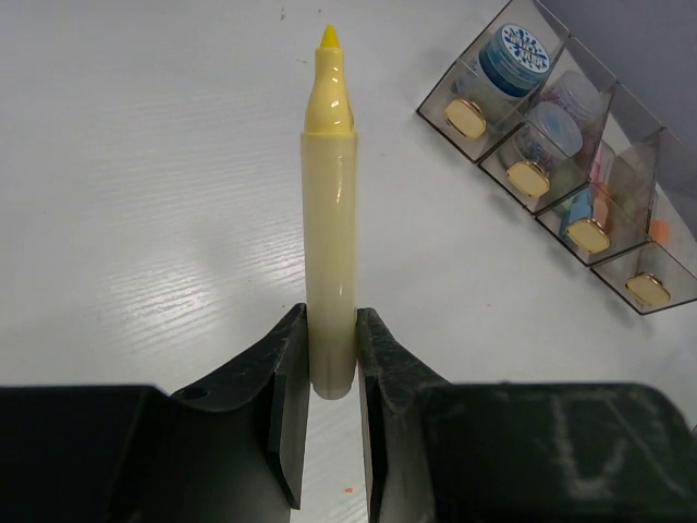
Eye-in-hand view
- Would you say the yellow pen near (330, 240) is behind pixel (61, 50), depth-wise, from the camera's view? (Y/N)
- N
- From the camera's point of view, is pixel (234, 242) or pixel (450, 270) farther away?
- Pixel (450, 270)
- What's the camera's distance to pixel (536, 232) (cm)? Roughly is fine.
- 41 cm
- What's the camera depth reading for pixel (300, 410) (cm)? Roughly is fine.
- 7 cm
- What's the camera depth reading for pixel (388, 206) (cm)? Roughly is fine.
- 34 cm
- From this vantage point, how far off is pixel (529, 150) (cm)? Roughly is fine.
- 38 cm
